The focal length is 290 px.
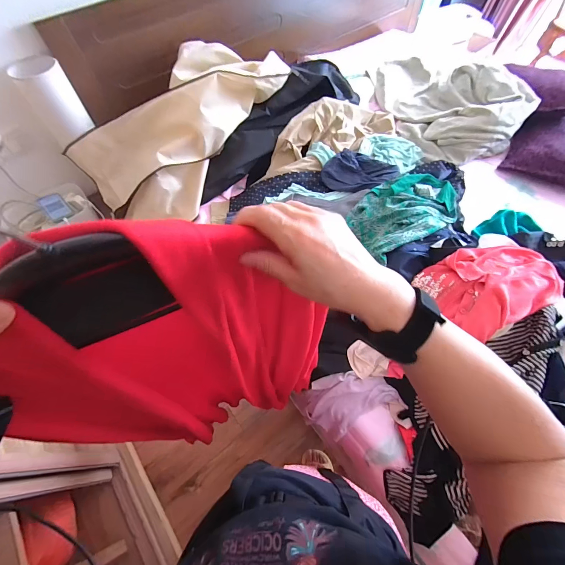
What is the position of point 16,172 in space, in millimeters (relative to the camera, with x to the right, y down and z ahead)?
(-957, -394, 1054)

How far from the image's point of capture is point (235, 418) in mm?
1204

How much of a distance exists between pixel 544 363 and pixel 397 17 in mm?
1820

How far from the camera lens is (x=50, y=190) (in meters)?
1.141

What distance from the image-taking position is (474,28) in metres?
1.726

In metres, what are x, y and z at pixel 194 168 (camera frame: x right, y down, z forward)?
(-0.326, -0.420, 1.079)

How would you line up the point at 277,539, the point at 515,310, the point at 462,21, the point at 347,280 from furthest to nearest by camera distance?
the point at 462,21
the point at 515,310
the point at 277,539
the point at 347,280

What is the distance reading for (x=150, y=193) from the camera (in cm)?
104.1

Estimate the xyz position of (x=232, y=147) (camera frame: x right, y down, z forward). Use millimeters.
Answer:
(-186, -499, 1079)

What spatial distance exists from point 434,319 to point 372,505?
39.5 centimetres

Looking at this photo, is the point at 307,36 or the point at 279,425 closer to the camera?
the point at 279,425

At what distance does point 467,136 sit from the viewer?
1055 millimetres

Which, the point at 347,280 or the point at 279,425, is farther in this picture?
the point at 279,425

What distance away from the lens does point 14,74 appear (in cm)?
86.2

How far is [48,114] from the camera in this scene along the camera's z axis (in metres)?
0.975

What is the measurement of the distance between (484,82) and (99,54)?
1.372 meters

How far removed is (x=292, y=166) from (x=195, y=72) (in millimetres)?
465

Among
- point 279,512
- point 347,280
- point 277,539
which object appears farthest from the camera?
point 279,512

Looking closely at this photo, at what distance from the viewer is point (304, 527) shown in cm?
30.3

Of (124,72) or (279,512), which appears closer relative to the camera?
(279,512)

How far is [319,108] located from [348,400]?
3.379ft

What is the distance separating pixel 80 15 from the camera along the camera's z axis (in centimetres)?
88.5

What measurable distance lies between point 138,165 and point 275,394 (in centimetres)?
95.2
